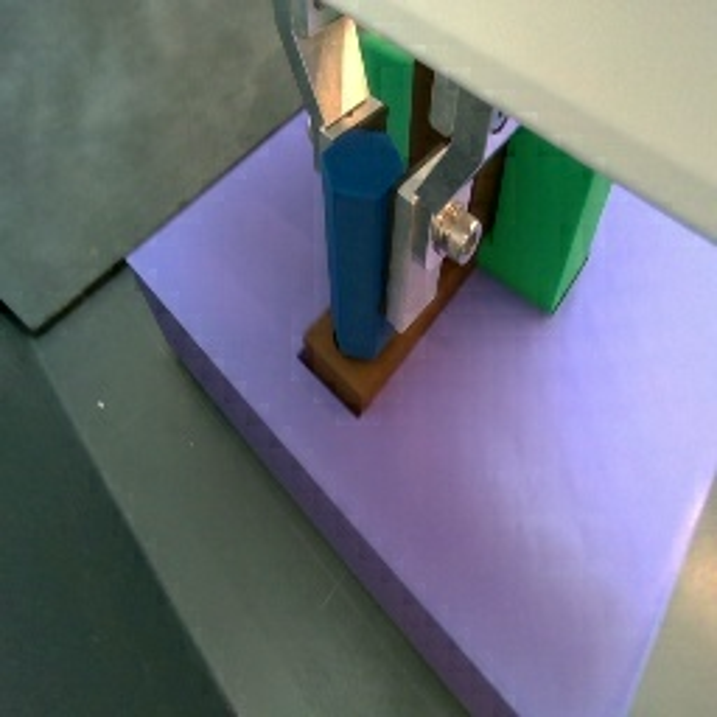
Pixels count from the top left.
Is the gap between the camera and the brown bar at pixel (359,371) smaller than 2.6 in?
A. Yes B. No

B. No

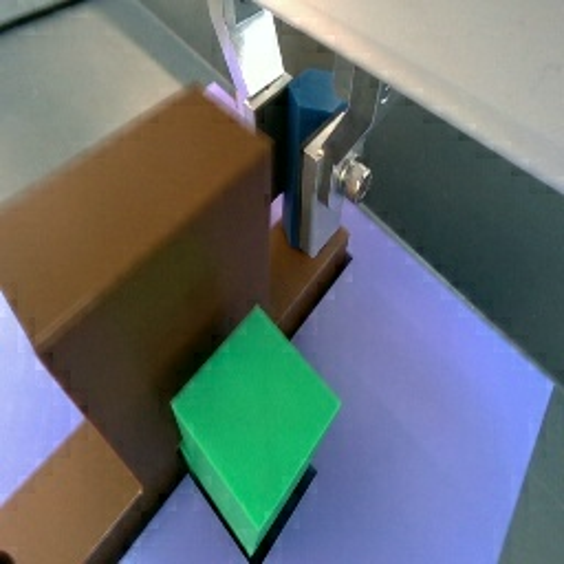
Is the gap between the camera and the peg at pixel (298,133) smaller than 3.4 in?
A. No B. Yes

A. No

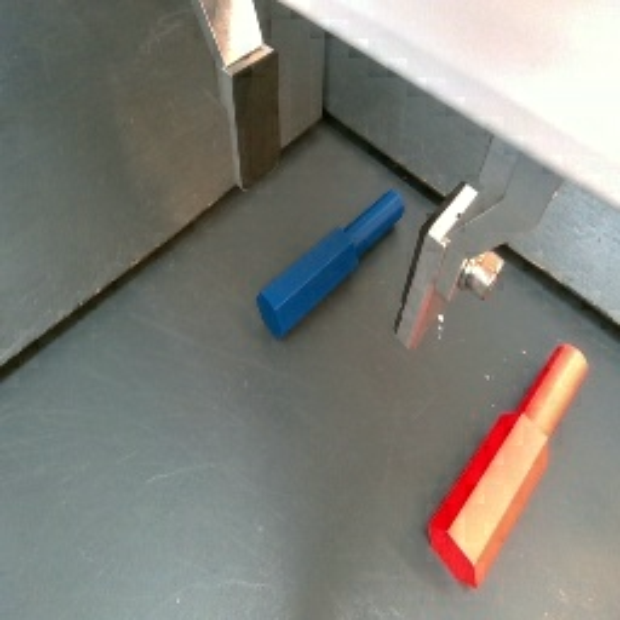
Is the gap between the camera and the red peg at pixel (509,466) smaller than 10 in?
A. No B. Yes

B. Yes

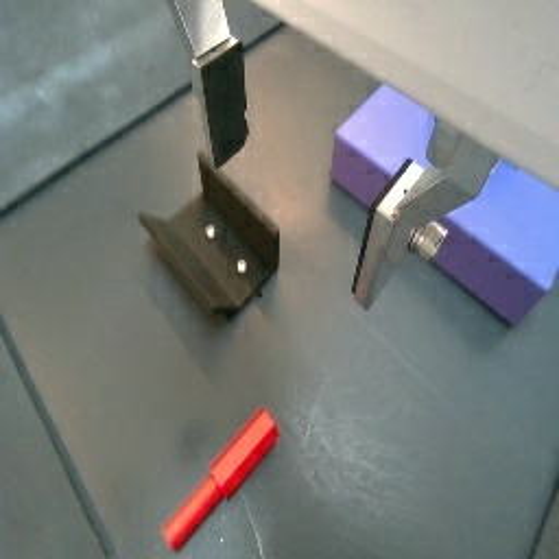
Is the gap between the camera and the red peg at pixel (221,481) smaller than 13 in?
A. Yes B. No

A. Yes

